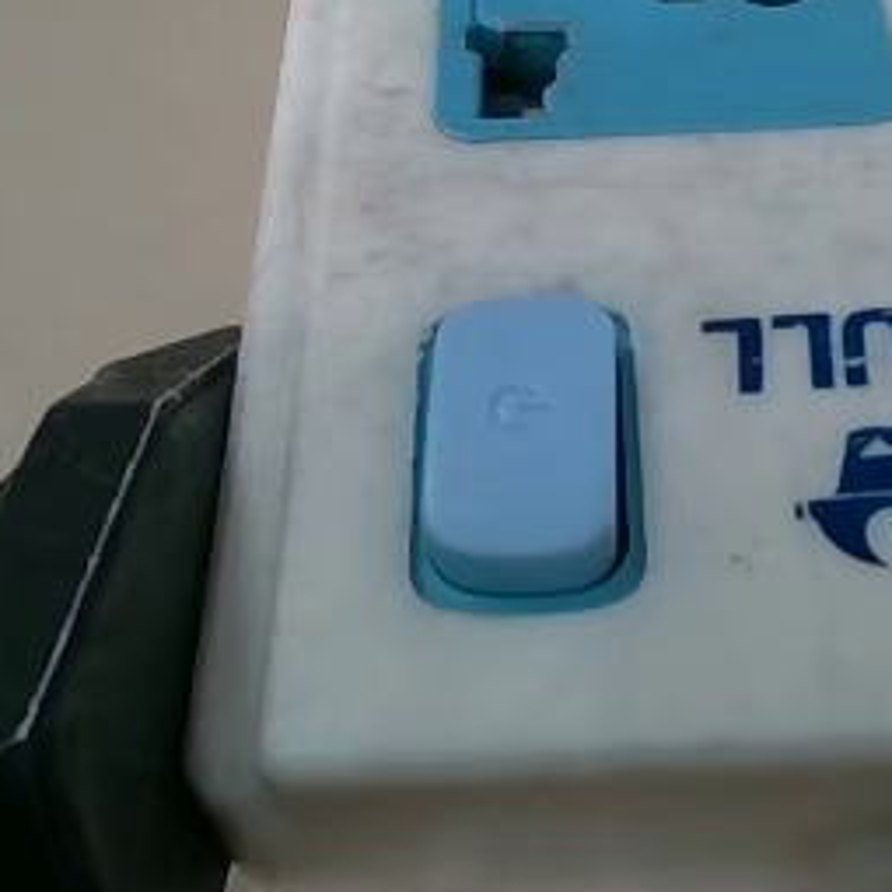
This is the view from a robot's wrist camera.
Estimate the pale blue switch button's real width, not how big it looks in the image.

I'd put it at 0.011 meters.

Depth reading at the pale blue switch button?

Approximately 0.073 meters.

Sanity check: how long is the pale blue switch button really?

0.017 meters or so.

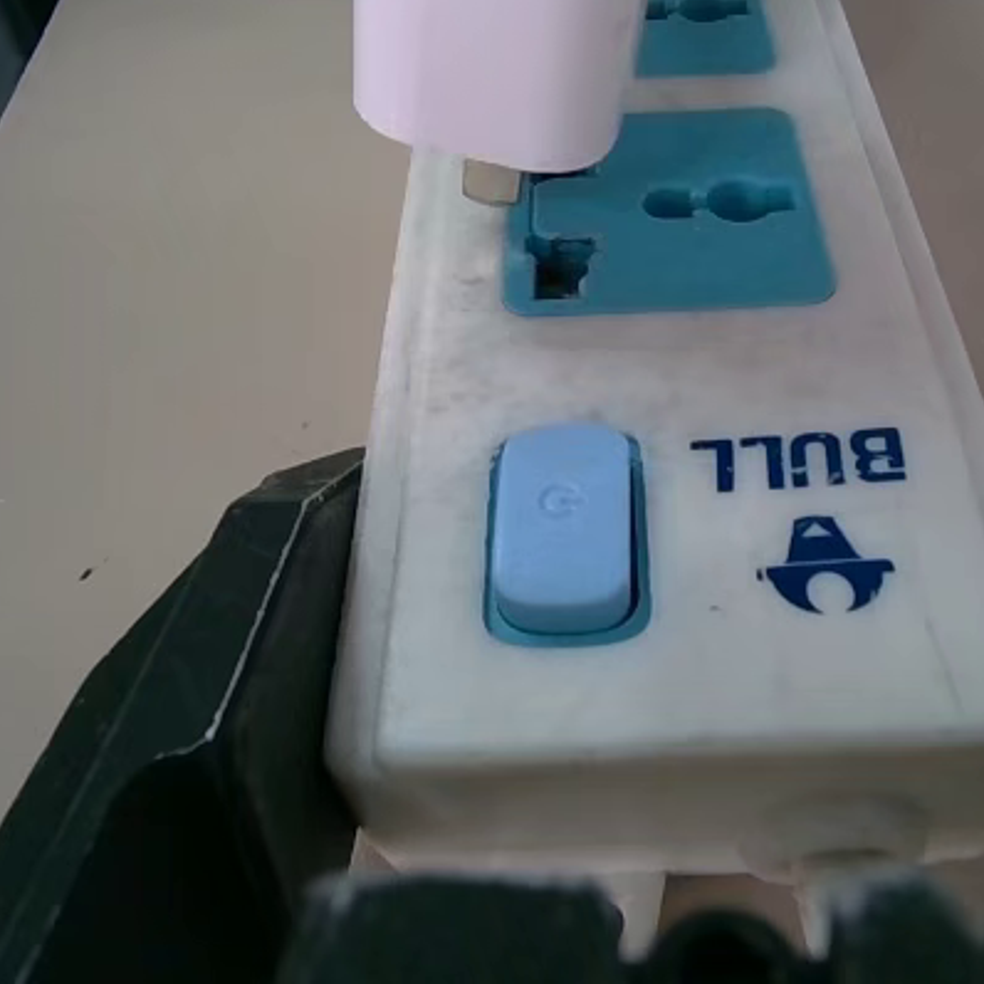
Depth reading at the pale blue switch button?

Approximately 0.072 meters.

